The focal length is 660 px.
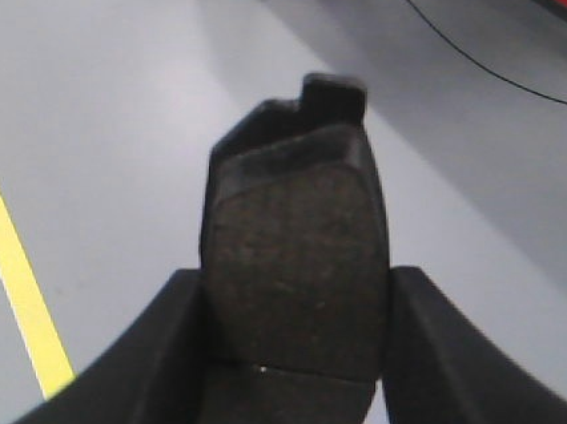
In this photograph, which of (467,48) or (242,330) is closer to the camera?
(242,330)

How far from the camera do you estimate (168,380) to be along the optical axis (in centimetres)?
10.3

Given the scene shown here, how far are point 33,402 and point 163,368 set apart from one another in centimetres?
114.9

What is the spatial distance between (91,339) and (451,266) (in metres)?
0.776

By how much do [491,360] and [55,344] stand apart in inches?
48.97

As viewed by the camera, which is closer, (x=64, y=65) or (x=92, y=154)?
(x=92, y=154)

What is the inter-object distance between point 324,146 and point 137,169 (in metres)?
1.509

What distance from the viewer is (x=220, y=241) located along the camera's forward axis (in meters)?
0.120

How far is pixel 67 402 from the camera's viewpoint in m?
0.088

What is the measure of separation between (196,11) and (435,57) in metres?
0.806

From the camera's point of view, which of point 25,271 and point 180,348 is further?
point 25,271

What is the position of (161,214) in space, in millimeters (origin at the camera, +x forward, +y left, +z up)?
(1490, 274, -5)

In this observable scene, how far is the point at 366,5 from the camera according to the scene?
2.290m

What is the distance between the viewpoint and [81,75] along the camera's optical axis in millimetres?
1812

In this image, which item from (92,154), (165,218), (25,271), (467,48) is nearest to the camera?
(25,271)

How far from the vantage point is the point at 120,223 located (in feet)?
4.783

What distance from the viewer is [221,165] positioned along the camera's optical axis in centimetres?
12.6

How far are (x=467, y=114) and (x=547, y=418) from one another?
1909 millimetres

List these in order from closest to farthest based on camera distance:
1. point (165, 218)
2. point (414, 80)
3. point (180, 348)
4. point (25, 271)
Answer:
1. point (180, 348)
2. point (25, 271)
3. point (165, 218)
4. point (414, 80)

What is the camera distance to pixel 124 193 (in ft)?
4.986

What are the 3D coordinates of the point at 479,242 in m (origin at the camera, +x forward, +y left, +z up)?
(1.548, -0.461, -0.071)

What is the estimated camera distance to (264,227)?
11.9 centimetres

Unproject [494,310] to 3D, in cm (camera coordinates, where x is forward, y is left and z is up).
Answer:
(141.3, -44.8, -20.8)
